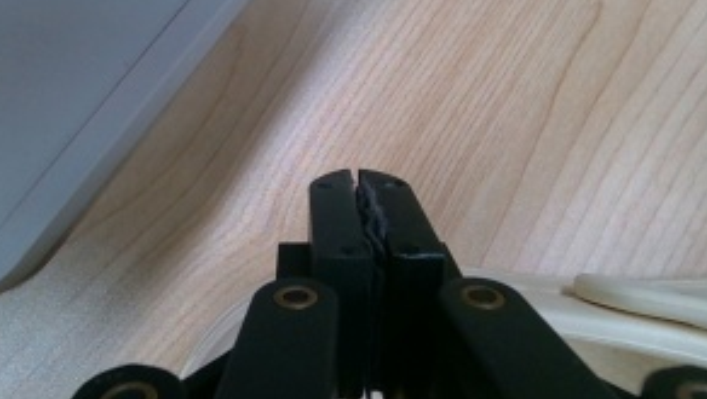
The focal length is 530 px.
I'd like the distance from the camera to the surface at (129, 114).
13.7cm
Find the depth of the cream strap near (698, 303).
17.2cm
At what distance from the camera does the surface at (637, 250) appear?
18.1cm
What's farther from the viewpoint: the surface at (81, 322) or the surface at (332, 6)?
The surface at (332, 6)
